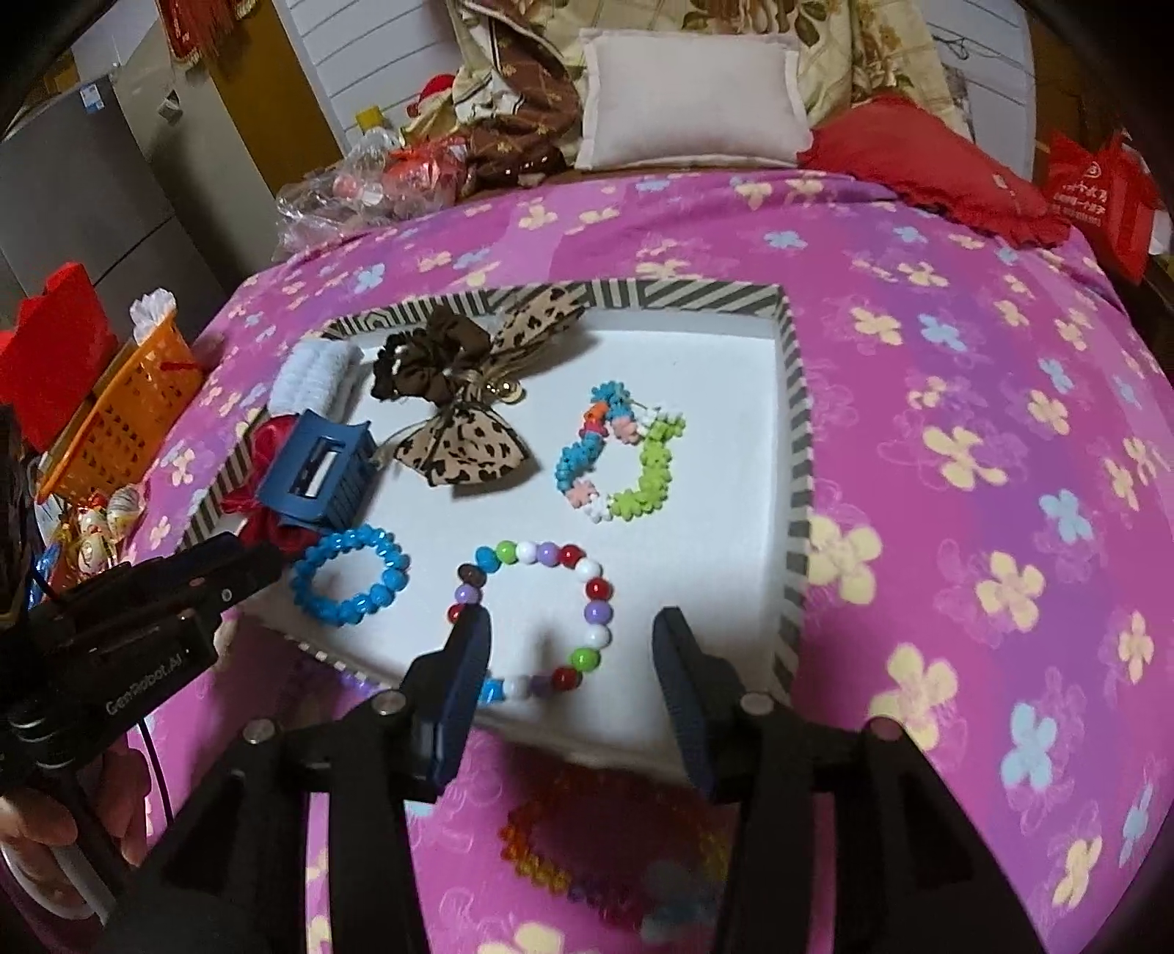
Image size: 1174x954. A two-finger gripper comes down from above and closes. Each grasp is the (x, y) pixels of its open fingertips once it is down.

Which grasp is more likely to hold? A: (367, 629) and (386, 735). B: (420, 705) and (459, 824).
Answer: A

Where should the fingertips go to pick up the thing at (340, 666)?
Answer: [[365, 707], [386, 652]]

